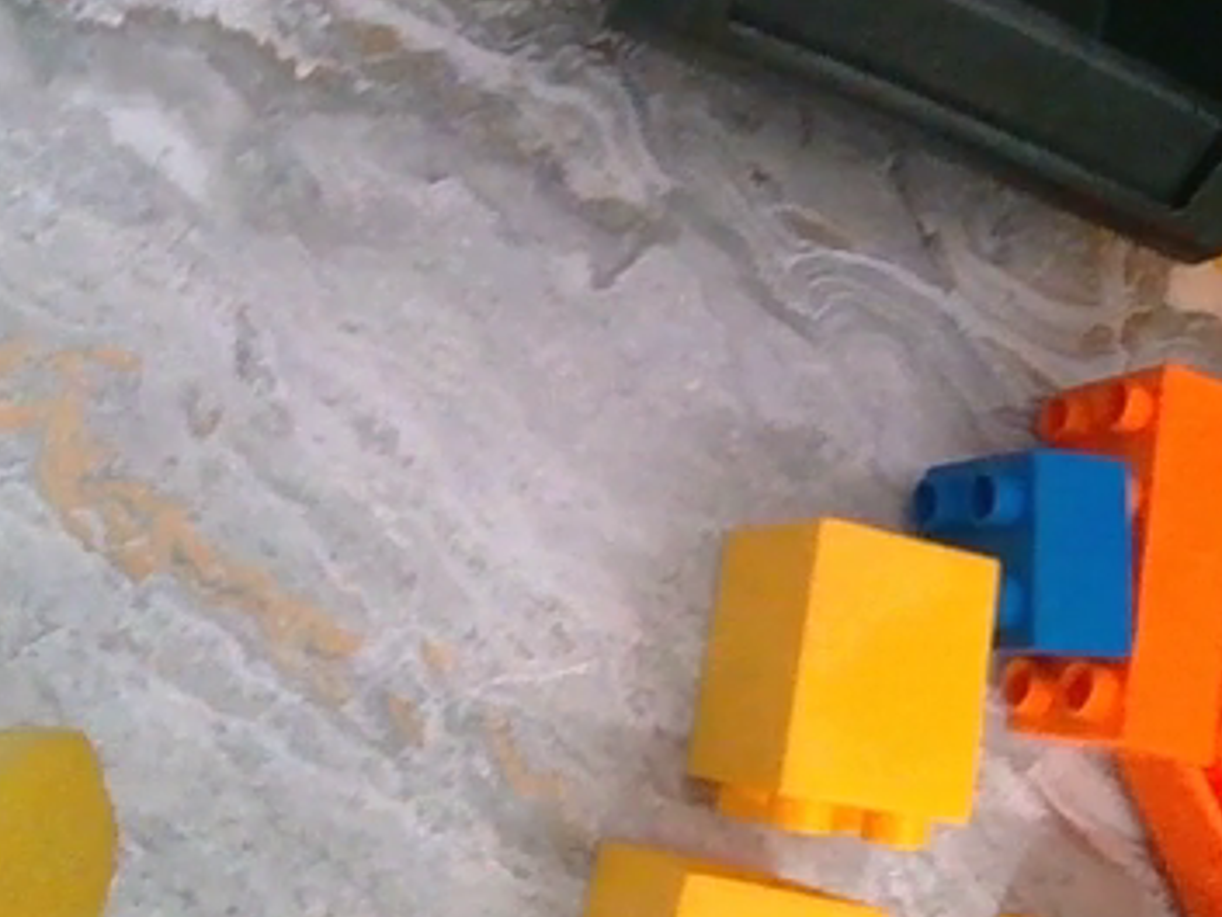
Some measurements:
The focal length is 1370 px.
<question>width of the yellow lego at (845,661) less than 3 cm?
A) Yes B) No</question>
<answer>B)</answer>
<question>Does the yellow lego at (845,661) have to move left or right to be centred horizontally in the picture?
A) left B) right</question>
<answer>A)</answer>
